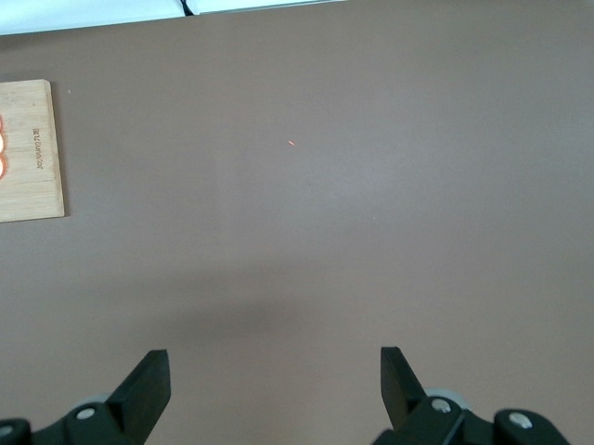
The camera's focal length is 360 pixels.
The z-distance from the camera to pixel [144, 389] is 125 mm.
A straight line from pixel [154, 368] to pixel [522, 255] would be 673 mm long.
Of pixel [154, 368] and pixel [143, 54], the more remote from the camera is pixel [143, 54].
Pixel [276, 350] has a depth from the camera of 644 mm.
As the crow flies, pixel [143, 54] to pixel [276, 350] is 579 mm.
